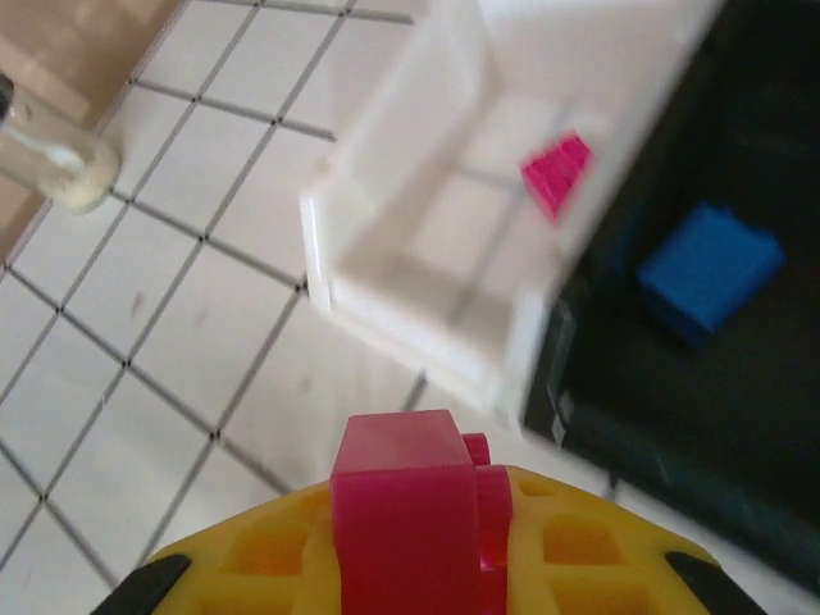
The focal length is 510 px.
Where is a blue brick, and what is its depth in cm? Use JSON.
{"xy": [711, 269], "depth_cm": 18.9}
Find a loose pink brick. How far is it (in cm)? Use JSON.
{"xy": [557, 173], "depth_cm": 24.4}
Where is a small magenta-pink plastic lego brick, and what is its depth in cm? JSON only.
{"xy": [408, 493], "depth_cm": 5.8}
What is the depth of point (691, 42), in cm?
17.6
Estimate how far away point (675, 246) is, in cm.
19.6
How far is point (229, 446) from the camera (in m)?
0.288
